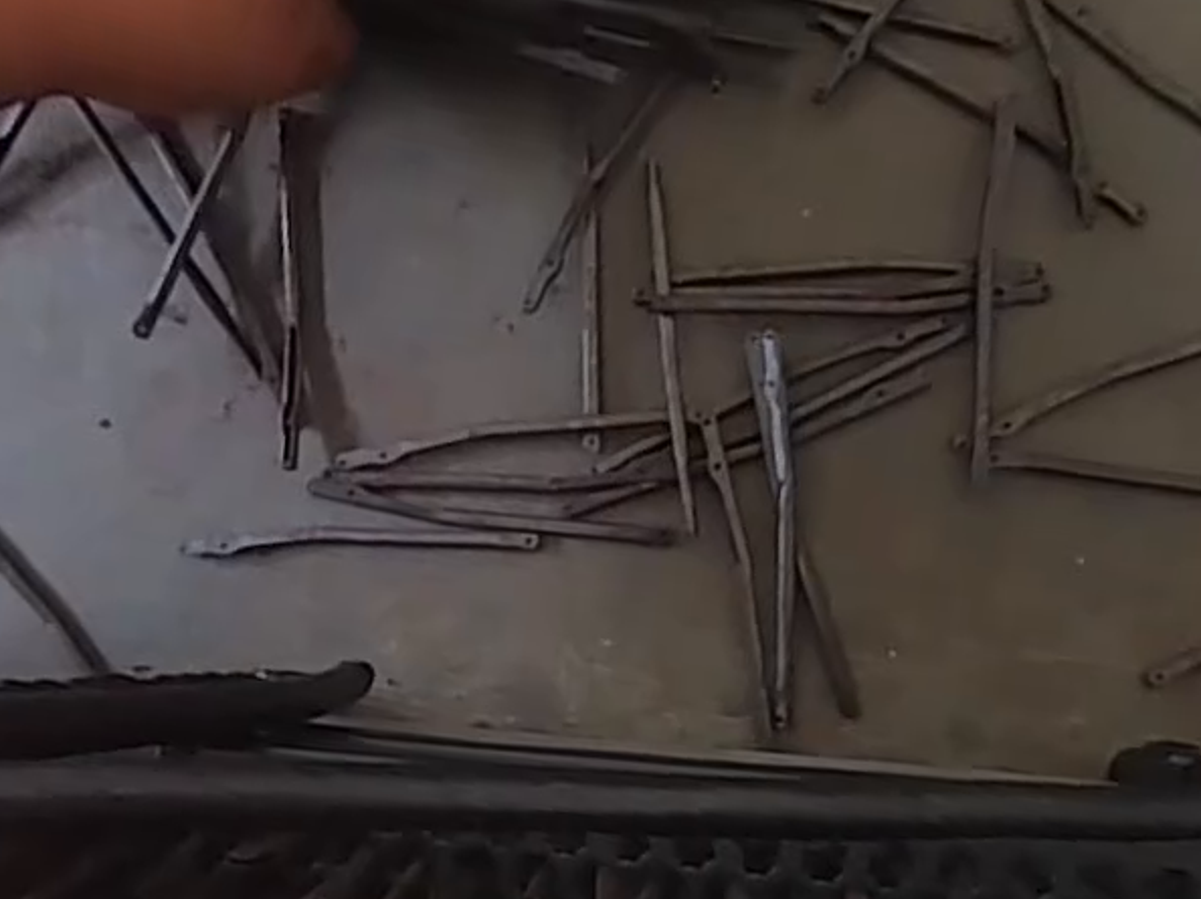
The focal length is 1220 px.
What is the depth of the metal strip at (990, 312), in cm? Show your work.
Opposite edges: (1002, 101), (975, 482)
Physical size ≈ 9.4 cm
Size in the image = √((1002 - 975)² + (482 - 101)²) = 382 px
Depth = focal length × physical size / size in the image = 1220 × 9.4 / 382 = 30.0 cm
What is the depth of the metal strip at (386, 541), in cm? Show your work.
Opposite edges: (188, 546), (541, 535)
Physical size ≈ 9.3 cm
Size in the image = √((541 - 188)² + (546 - 535)²) = 353 px
Depth = focal length × physical size / size in the image = 1220 × 9.3 / 353 = 32.1 cm
